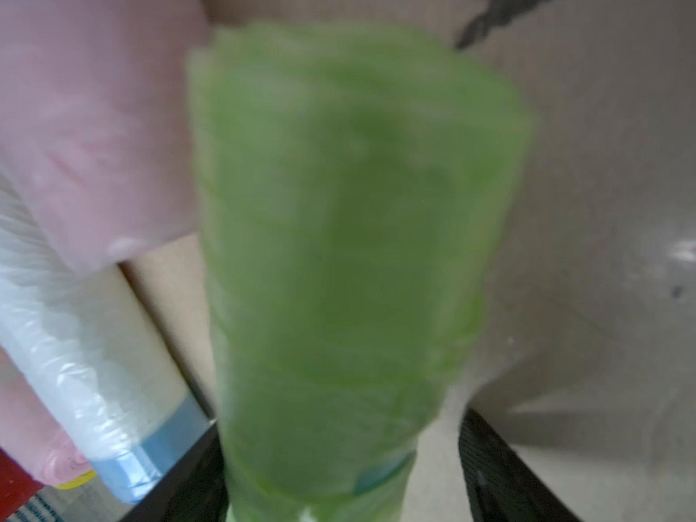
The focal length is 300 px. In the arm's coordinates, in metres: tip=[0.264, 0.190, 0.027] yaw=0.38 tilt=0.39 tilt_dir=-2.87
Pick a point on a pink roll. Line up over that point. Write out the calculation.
Pink roll: pixel (60, 76)
Going straight down, the gripper lands at: (370, 390)
Error right in the picture ≈ -0.044 m
Error up in the picture ≈ 0.092 m
Picture right, in the arm's axes = (cos(yaw), sin(yaw)) = (cos(0.38), sin(0.38)) = (0.929, 0.371)
Picture up, in the arm's axes = (-sin(yaw), cos(yaw)) = (-0.371, 0.929)
Move = error right × picture right + error up × picture up = -0.044 × (0.929, 0.371) + 0.092 × (-0.371, 0.929) = (-0.075, 0.069) m
Target = tip + move = (0.264, 0.190) + (-0.075, 0.069) = (0.189, 0.259) m
Distance to move = √((-0.075)² + 0.069²) = 0.102 m
Lined up to begin with (within 0.02 m)? 0.102 ≥ 0.02, so no
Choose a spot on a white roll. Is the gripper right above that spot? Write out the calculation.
White roll: pixel (78, 335)
Going straight down, the gripper lands at: (370, 390)
Error right in the picture ≈ -0.102 m
Error up in the picture ≈ 0.017 m
Picture right, in the arm's axes = (cos(yaw), sin(yaw)) = (cos(0.38), sin(0.38)) = (0.929, 0.371)
Picture up, in the arm's axes = (-sin(yaw), cos(yaw)) = (-0.371, 0.929)
Move = error right × picture right + error up × picture up = -0.102 × (0.929, 0.371) + 0.017 × (-0.371, 0.929) = (-0.101, -0.022) m
Target = tip + move = (0.264, 0.190) + (-0.101, -0.022) = (0.163, 0.168) m
Distance to move = √((-0.101)² + (-0.022)²) = 0.103 m
Lined up (within 0.02 m)? 0.103 ≥ 0.02, so no
